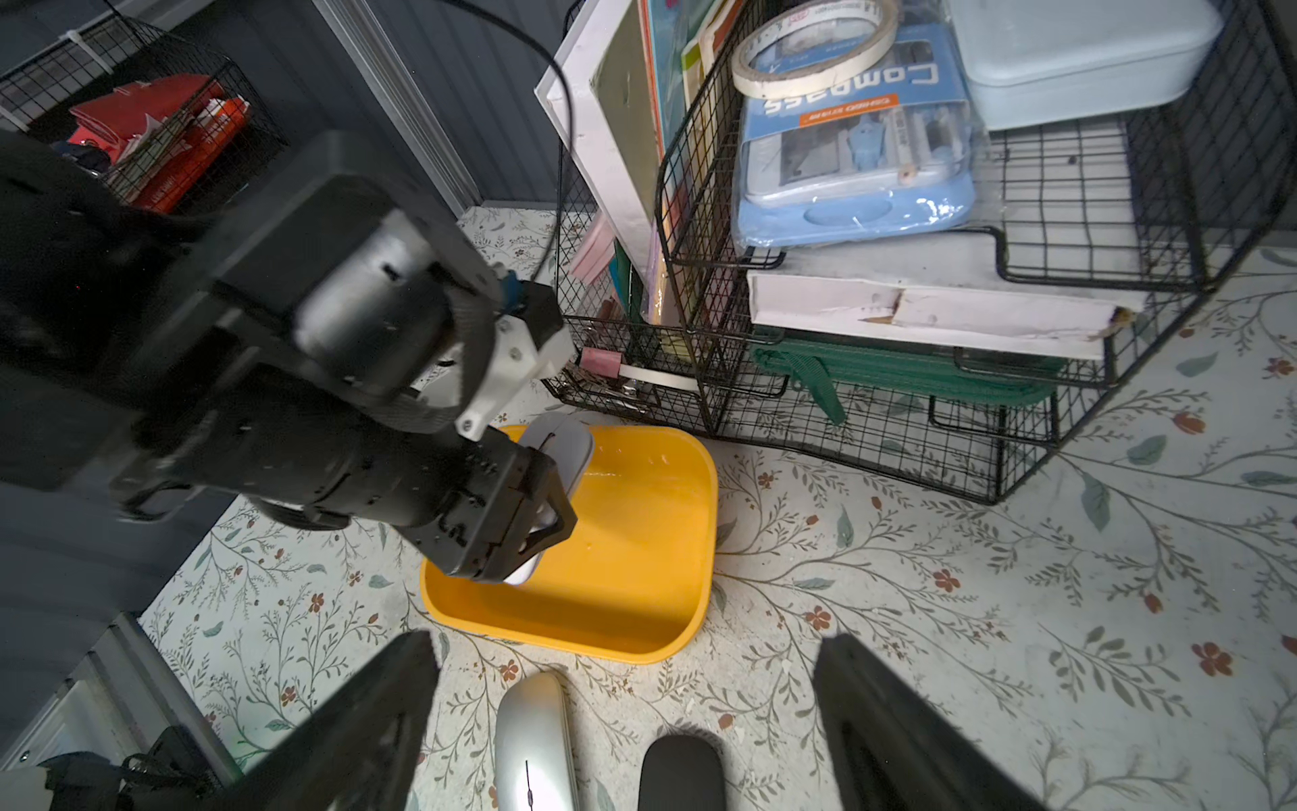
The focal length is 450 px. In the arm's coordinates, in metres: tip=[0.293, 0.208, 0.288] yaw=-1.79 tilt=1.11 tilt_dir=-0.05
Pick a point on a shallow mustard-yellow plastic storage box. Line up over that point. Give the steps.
Shallow mustard-yellow plastic storage box: at (615, 595)
Spot straight below the gripper: (757, 721)
Error right in the picture ≈ -0.104 m
Error up in the picture ≈ 0.081 m
Picture right, in the arm's axes = (cos(yaw), sin(yaw)) = (cos(-1.79), sin(-1.79)) = (-0.217, -0.976)
Picture up, in the arm's axes = (-sin(yaw), cos(yaw)) = (0.976, -0.217)
Move = error right × picture right + error up × picture up = -0.104 × (-0.217, -0.976) + 0.081 × (0.976, -0.217) = (0.102, 0.084) m
New position = tip + move = (0.293, 0.208) + (0.102, 0.084) = (0.395, 0.292) m
Length of the move = √(0.102² + 0.084²) = 0.132 m
Lined up before moving (within 0.02 m)? 0.132 ≥ 0.02, so no
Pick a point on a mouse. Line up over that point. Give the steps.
Mouse: at (533, 753)
Spot straight below the gripper: (757, 721)
Error right in the picture ≈ -0.159 m
Error up in the picture ≈ -0.019 m
Picture right, in the arm's axes = (cos(yaw), sin(yaw)) = (cos(-1.79), sin(-1.79)) = (-0.217, -0.976)
Picture up, in the arm's axes = (-sin(yaw), cos(yaw)) = (0.976, -0.217)
Move = error right × picture right + error up × picture up = -0.159 × (-0.217, -0.976) + (-0.019) × (0.976, -0.217) = (0.016, 0.159) m
New position = tip + move = (0.293, 0.208) + (0.016, 0.159) = (0.309, 0.367) m
Length of the move = √(0.016² + 0.159²) = 0.160 m
Lined up before moving (within 0.02 m)? 0.160 ≥ 0.02, so no
